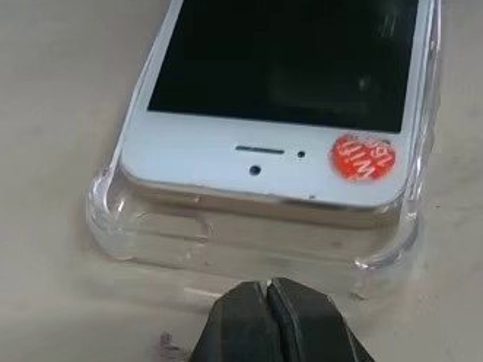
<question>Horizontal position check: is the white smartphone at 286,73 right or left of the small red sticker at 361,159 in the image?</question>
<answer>Left</answer>
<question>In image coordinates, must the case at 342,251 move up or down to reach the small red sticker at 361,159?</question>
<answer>Up</answer>
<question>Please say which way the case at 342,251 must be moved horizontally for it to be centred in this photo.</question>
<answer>Left</answer>
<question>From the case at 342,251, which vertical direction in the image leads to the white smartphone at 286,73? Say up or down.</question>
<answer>Up</answer>
